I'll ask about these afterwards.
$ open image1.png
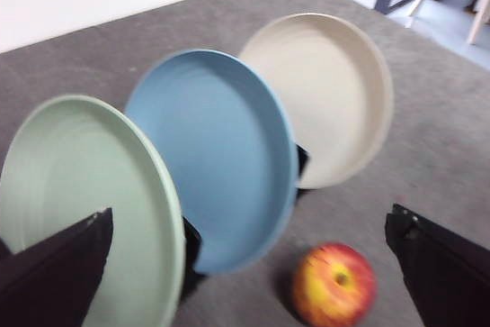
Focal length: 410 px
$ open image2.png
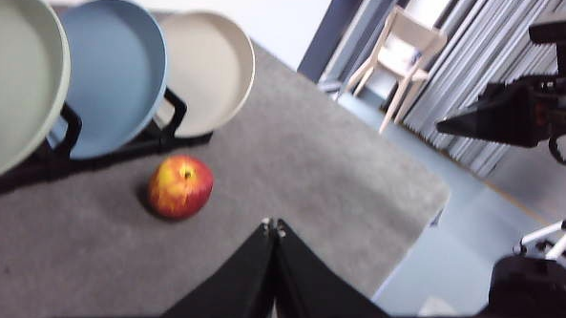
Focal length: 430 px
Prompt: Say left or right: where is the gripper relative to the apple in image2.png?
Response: right

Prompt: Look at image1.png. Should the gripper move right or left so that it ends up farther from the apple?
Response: left

